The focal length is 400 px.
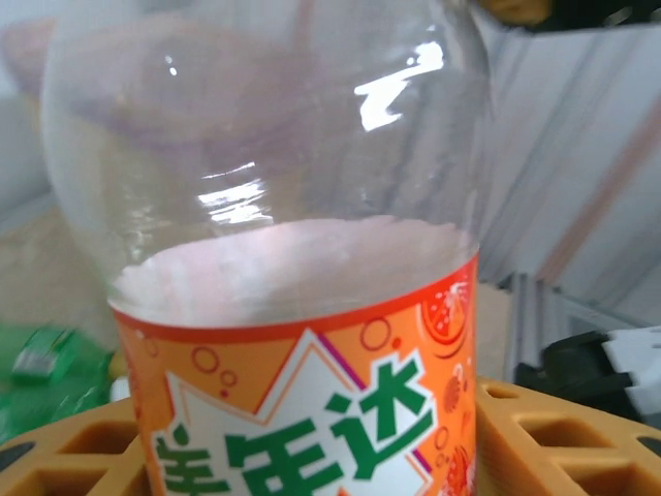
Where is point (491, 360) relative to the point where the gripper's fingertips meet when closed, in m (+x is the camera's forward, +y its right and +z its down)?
(0.453, 0.224, 0.122)

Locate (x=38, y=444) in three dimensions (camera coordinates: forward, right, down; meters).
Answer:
(0.064, -0.046, 0.032)

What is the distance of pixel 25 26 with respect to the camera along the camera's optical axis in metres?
0.341

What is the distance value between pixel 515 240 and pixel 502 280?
8.5 cm

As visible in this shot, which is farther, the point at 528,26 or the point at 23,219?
the point at 23,219

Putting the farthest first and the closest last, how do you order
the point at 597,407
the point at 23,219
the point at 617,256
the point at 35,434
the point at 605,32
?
the point at 617,256 → the point at 23,219 → the point at 605,32 → the point at 597,407 → the point at 35,434

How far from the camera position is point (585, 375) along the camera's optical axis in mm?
373

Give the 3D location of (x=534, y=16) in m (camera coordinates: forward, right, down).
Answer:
(0.174, 0.091, -0.100)

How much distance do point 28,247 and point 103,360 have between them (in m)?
0.253

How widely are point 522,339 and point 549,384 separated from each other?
0.194m

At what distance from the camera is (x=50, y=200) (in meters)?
0.633

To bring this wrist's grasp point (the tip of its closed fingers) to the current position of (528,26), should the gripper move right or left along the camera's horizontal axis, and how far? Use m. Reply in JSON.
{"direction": "right", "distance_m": 0.090}

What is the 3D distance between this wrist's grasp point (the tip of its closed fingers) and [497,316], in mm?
587

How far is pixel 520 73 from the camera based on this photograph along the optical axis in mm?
555

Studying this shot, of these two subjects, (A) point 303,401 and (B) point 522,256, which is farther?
(B) point 522,256

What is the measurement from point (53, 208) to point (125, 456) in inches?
26.91

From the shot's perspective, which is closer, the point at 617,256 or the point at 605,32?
the point at 605,32

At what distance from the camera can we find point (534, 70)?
1.792 feet

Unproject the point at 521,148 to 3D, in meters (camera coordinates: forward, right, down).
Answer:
(0.604, 0.294, -0.147)

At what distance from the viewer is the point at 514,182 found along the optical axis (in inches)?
24.95

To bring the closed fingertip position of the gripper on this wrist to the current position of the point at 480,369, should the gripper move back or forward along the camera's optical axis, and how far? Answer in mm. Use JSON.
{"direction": "forward", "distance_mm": 437}

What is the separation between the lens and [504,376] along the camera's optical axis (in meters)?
0.529

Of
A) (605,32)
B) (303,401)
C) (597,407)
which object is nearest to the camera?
(303,401)

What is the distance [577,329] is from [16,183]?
93.0 centimetres

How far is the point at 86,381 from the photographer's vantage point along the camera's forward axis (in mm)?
377

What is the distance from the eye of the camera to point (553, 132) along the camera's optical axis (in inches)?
22.67

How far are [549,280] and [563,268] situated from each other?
0.033 metres
